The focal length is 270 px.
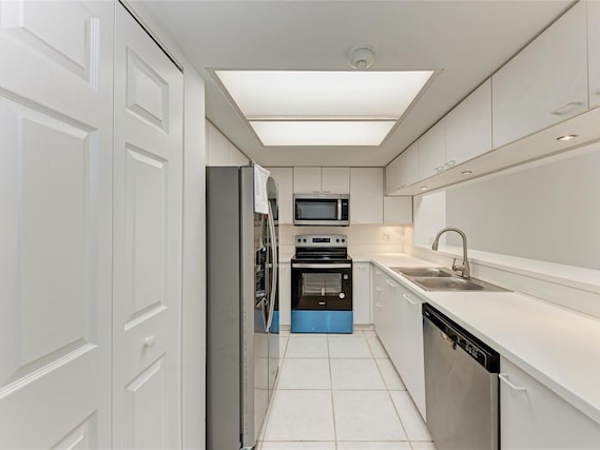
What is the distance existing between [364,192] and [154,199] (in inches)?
117

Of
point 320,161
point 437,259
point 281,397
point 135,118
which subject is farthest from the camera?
point 320,161

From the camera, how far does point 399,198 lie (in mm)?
3676

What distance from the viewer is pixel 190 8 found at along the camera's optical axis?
3.47 feet

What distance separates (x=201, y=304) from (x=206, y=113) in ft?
4.39

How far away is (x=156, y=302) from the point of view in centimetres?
110

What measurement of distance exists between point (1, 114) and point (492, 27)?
61.8 inches

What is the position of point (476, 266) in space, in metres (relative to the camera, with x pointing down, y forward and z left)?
(0.32, 2.07, -1.38)

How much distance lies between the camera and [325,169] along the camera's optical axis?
144 inches

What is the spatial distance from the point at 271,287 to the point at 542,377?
1526mm

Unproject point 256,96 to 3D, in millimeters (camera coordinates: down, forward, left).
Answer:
(-839, 1804, 274)

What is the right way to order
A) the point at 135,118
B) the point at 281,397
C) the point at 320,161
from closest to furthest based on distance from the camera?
1. the point at 135,118
2. the point at 281,397
3. the point at 320,161

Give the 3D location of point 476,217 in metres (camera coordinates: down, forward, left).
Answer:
(-0.07, 2.34, -1.56)

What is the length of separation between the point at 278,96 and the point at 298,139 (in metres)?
0.83

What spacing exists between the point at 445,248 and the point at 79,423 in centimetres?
289

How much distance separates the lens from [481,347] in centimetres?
109

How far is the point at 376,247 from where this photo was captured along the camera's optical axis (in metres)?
3.96

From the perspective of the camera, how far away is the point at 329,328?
333 cm

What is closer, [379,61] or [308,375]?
[379,61]

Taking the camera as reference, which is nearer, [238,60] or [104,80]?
[104,80]

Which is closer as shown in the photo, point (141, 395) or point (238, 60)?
point (141, 395)

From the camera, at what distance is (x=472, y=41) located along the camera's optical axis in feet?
3.78

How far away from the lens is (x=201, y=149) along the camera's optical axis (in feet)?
5.03
